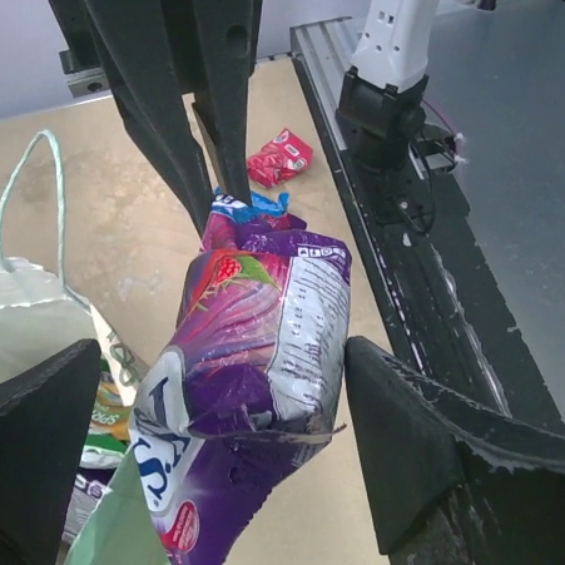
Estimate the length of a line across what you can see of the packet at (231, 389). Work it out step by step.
Actual span: about 5.1 cm
Edges: (158, 359), (332, 430)
Apparent span = sqrt((332 - 158)^2 + (430 - 359)^2) = 188 px
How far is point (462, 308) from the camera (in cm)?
52.3
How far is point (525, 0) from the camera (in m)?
0.75
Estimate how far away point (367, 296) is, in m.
0.55
